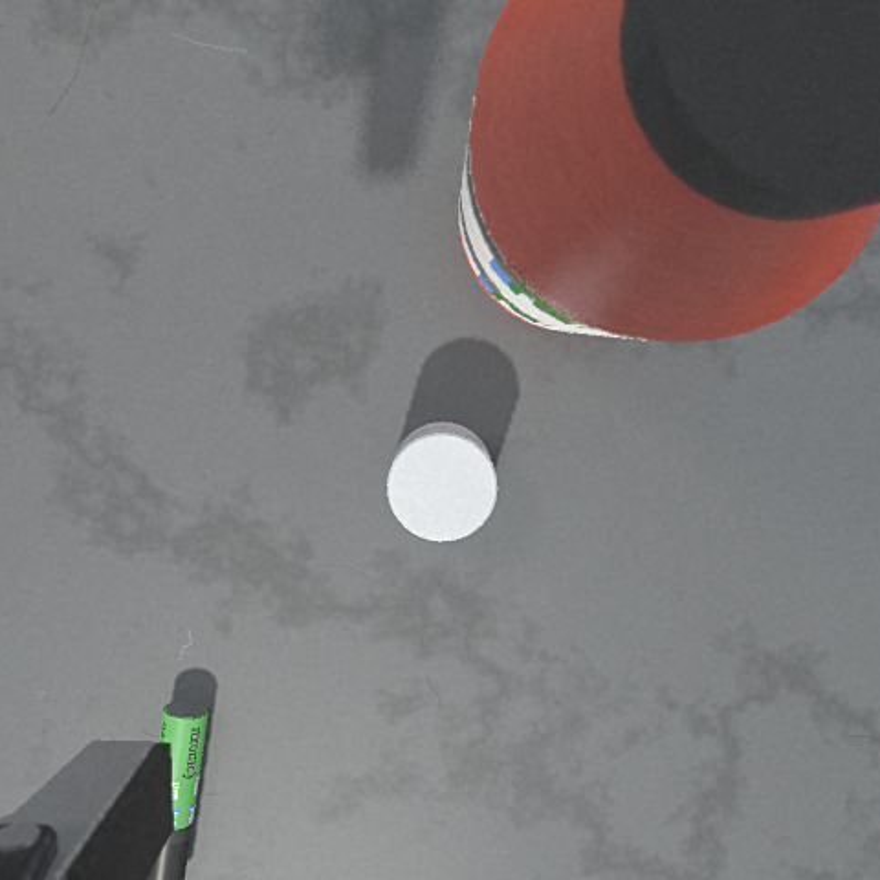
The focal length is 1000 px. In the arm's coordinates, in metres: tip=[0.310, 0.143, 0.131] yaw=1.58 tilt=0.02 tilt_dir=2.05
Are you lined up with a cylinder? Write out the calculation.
Cylinder: pixel (442, 483)
Going straight down, the gripper lands at: (491, 573)
Gap right in the image: about -0.012 m
Gap up in the image: about 0.026 m
Image right, in the arm's axes = (cos(yaw), sin(yaw)) = (cos(1.58), sin(1.58)) = (-0.009, 1.000)
Image up, in the arm's axes = (-sin(yaw), cos(yaw)) = (-1.000, -0.009)
Move = gap right * image right + gap up * image up = -0.012 * (-0.009, 1.000) + 0.026 * (-1.000, -0.009) = (-0.026, -0.012) m
Target = tip + move = (0.310, 0.143) + (-0.026, -0.012) = (0.284, 0.131) m
Length of the move = sqrt((-0.026)^2 + (-0.012)^2) = 0.029 m
Lined up (within 0.02 m)? 0.029 >= 0.02, so no
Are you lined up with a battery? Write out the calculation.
Battery: pixel (187, 763)
Going straight down, the gripper lands at: (491, 573)
Gap right in the image: about -0.071 m
Gap up in the image: about -0.043 m
Image right, in the arm's axes = (cos(yaw), sin(yaw)) = (cos(1.58), sin(1.58)) = (-0.009, 1.000)
Image up, in the arm's axes = (-sin(yaw), cos(yaw)) = (-1.000, -0.009)
Move = gap right * image right + gap up * image up = -0.071 * (-0.009, 1.000) + (-0.043) * (-1.000, -0.009) = (0.044, -0.071) m
Target = tip + move = (0.310, 0.143) + (0.044, -0.071) = (0.354, 0.072) m
Length of the move = sqrt(0.044^2 + (-0.071)^2) = 0.084 m
Lined up (within 0.02 m)? 0.084 >= 0.02, so no
